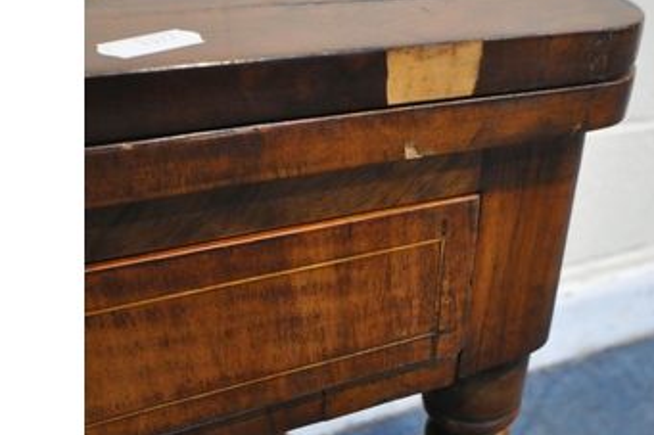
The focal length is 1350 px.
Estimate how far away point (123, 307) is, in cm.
51.3
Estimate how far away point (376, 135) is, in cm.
51.7
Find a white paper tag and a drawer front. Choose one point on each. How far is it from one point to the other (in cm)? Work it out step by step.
White paper tag: at (148, 43), depth ≈ 49.3 cm
Drawer front: at (271, 317), depth ≈ 54.8 cm
Offset across the image ≈ 11.2 cm
Depth offset = 54.8 - 49.3 = 5.5 cm
Distance = sqrt(offset across the image^2 + depth offset^2) = sqrt(11.2^2 + 5.5^2) = 12.5 cm
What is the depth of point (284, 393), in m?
0.57
